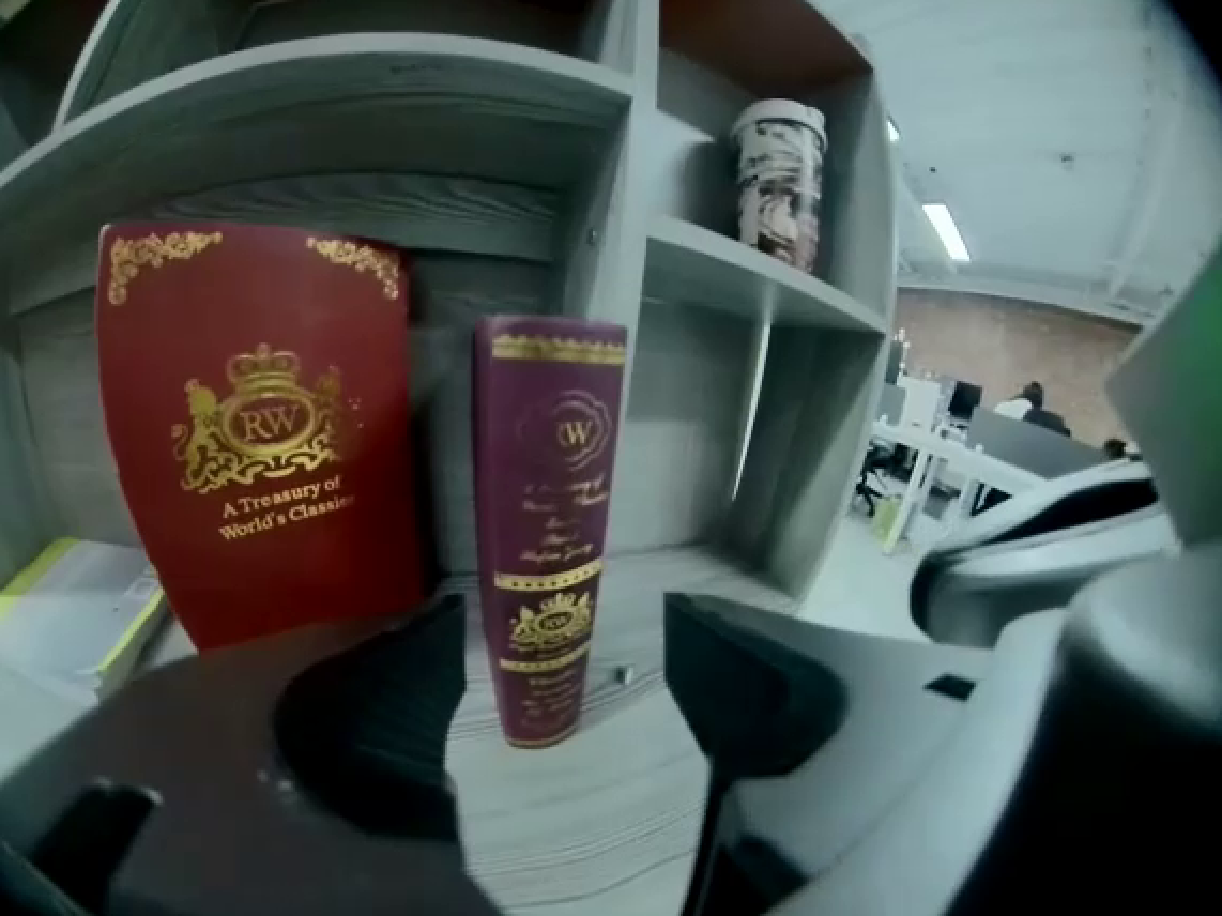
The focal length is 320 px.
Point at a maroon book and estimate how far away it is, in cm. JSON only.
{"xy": [546, 504], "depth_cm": 9.9}
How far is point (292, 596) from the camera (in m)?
0.149
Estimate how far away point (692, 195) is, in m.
0.249
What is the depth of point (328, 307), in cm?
13.9
